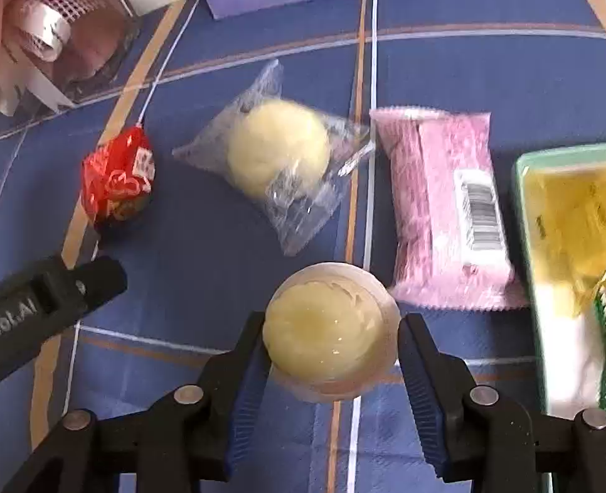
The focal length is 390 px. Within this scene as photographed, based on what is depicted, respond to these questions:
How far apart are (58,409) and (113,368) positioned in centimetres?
6.8

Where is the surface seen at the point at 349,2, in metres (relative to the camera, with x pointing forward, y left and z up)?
(0.278, -0.037, 0.206)

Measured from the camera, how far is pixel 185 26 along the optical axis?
0.343 m

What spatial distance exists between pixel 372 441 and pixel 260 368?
3.72 inches

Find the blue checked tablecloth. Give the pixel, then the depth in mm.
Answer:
(512, 61), 209 mm

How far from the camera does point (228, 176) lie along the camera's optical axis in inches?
8.56

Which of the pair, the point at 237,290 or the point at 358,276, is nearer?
the point at 358,276

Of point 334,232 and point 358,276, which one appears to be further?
point 334,232

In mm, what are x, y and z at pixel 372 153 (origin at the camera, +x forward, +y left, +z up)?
(216, -40, 54)

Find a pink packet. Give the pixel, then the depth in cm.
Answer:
(450,210), 15.3 cm

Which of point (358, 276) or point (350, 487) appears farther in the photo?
point (350, 487)

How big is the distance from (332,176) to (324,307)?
11.5cm

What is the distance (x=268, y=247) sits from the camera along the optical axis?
0.215 meters

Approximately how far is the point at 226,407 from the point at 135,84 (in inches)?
13.69

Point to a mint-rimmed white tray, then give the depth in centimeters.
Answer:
[522, 180], 15.1 centimeters

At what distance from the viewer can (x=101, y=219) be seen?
21.7cm

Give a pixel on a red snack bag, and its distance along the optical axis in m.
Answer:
[118, 183], 0.222 m

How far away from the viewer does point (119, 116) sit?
1.030 feet

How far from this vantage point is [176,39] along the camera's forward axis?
1.111ft

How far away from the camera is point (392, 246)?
193mm

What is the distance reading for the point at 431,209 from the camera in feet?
0.511
